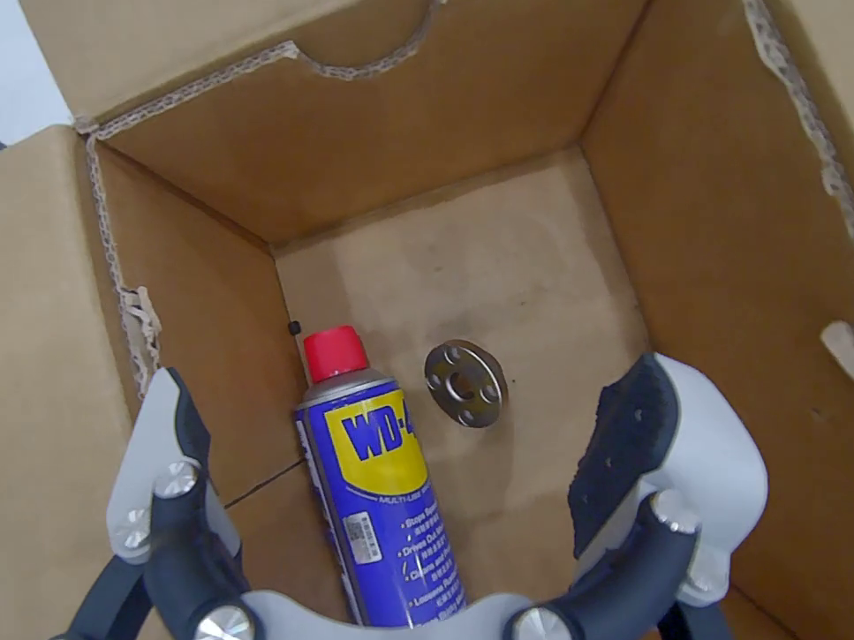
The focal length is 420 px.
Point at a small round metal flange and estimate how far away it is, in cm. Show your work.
Location: (464, 384)
Edges: (433, 349), (499, 415)
Size in pixels = sqrt((499 - 433)^2 + (415 - 349)^2) = 93 px
Actual size: about 5.4 cm
Depth = focal length * actual size / size in pixels = 420 * 5.4 / 93 = 24.4 cm
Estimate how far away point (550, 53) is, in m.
0.17
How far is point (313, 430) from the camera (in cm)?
22.5
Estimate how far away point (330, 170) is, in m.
0.22
